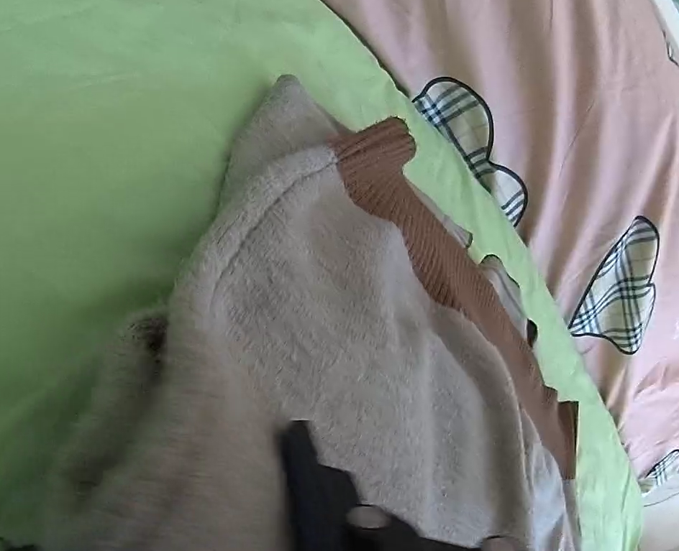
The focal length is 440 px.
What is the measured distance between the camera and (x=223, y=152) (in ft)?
0.61

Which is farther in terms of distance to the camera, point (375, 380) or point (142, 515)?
point (375, 380)

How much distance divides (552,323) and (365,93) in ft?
1.24

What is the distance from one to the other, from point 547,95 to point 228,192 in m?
0.40

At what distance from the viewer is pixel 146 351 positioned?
10.3 centimetres

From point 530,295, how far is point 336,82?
0.34 m

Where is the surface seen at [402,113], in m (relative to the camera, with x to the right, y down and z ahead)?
(0.066, -0.155, 0.408)

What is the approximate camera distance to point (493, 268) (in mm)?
352

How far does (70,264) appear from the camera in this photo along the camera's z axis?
0.346 ft

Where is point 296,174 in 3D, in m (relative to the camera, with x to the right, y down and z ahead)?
(-0.017, -0.044, 0.189)

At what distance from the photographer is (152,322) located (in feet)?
0.35

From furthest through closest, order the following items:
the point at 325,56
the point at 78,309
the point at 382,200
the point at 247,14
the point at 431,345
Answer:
1. the point at 325,56
2. the point at 247,14
3. the point at 382,200
4. the point at 431,345
5. the point at 78,309

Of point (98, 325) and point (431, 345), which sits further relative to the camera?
point (431, 345)

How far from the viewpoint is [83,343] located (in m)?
0.10

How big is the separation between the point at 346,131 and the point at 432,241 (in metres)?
0.08

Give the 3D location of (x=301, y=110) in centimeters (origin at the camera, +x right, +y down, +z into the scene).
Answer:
(-1.7, -9.1, 23.1)

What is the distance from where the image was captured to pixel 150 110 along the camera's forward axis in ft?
0.54

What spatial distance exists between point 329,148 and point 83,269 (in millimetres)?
146

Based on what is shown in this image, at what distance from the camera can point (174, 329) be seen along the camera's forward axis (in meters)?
0.11

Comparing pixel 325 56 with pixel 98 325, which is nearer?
pixel 98 325

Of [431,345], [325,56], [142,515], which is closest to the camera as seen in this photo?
[142,515]

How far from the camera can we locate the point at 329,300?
161 millimetres

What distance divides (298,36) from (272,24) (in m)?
0.03
